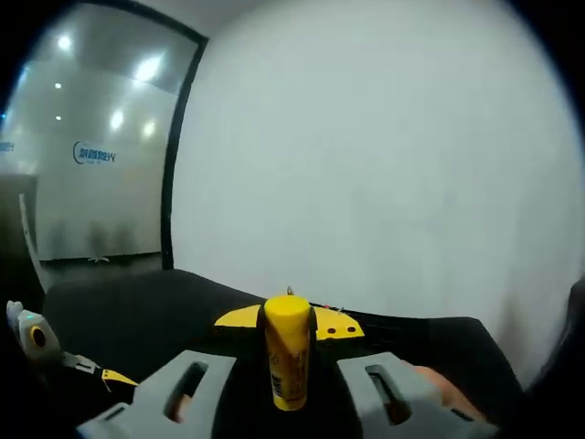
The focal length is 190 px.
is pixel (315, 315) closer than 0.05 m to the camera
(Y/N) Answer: N
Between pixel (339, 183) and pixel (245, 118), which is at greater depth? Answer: pixel (245, 118)
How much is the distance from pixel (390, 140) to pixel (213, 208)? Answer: 0.628 m
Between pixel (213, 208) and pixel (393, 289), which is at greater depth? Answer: pixel (213, 208)
